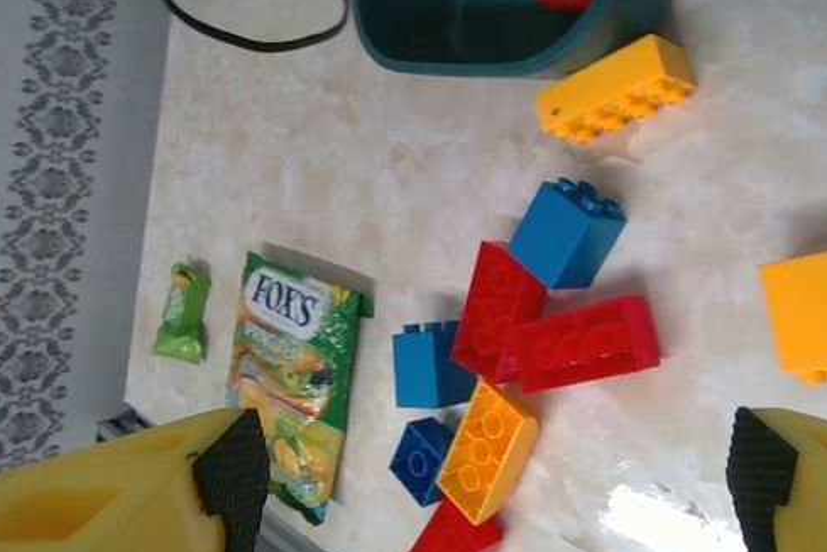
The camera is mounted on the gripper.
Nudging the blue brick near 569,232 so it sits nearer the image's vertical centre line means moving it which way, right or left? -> left
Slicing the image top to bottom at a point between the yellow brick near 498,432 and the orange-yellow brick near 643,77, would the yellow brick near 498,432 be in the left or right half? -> left
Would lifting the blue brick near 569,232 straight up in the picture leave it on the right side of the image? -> yes
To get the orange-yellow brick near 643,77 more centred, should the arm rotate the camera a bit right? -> yes
